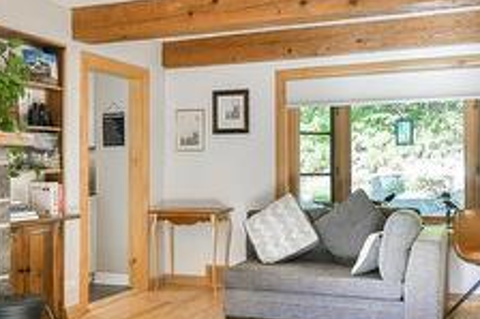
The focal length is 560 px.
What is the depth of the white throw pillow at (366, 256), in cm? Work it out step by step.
Endpoints: (381, 231), (361, 275)
Real span ≈ 34.4 cm
Apparent span = √((381 - 361)² + (275 - 231)²) = 48 px
Distance from the camera = focal length × real span / apparent span = 560 × 34.4 / 48 = 401.3 cm
